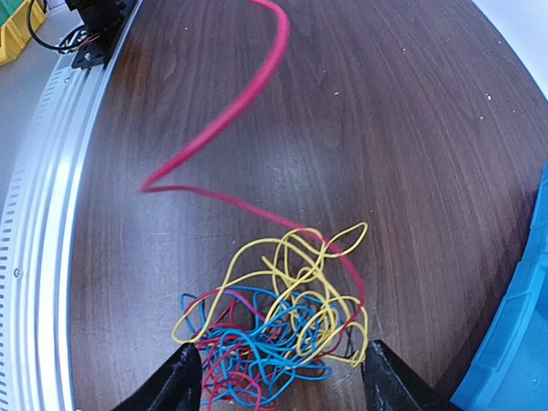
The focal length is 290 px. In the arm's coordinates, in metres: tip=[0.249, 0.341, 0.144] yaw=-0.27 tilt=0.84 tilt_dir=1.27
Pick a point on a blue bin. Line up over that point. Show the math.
Blue bin: at (497, 374)
Where the gripper would land: (278, 342)
Error right in the picture ~ 0.162 m
Error up in the picture ~ -0.046 m
Picture right, in the arm's axes = (cos(yaw), sin(yaw)) = (cos(-0.27), sin(-0.27)) = (0.964, -0.267)
Picture up, in the arm's axes = (-sin(yaw), cos(yaw)) = (0.267, 0.964)
Move = error right * picture right + error up * picture up = 0.162 * (0.964, -0.267) + (-0.046) * (0.267, 0.964) = (0.144, -0.088) m
Target = tip + move = (0.249, 0.341) + (0.144, -0.088) = (0.393, 0.253) m
Length of the move = sqrt(0.144**2 + (-0.088)**2) = 0.169 m
Already lined up (within 0.02 m)? 0.169 >= 0.02, so no
